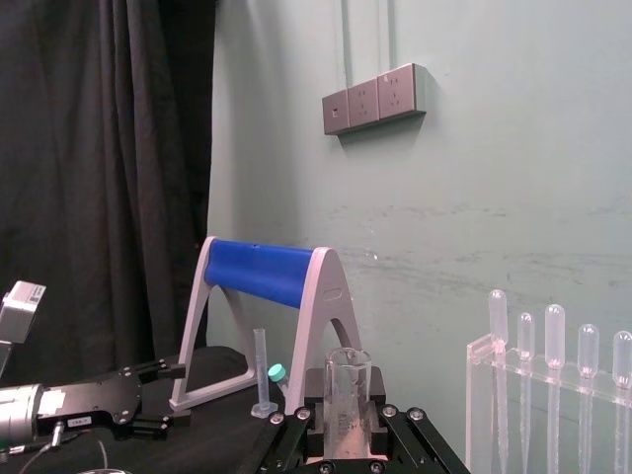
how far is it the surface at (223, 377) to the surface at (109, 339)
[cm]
roughly 55.7 cm
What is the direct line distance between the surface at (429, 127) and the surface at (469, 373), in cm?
It comes to 52.4 cm.
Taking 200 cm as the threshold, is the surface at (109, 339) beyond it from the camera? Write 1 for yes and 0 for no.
0
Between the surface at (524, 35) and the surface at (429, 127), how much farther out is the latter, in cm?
It's 14.5 cm deeper.
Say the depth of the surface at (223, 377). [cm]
I'd say 73.4 cm.
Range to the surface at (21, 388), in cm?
It's about 40.0 cm away.
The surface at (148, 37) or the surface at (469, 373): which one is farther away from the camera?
Looks like the surface at (148, 37).
